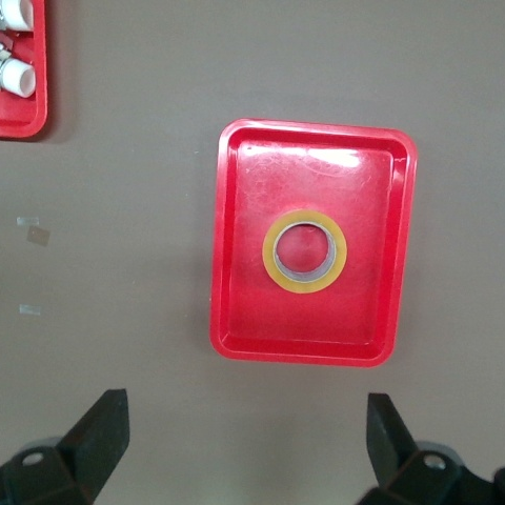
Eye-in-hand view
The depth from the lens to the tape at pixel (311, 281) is five hundred fifty-five millimetres.
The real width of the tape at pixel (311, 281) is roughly one hundred fourteen millimetres.
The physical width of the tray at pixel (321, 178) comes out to two hundred sixty-one millimetres.
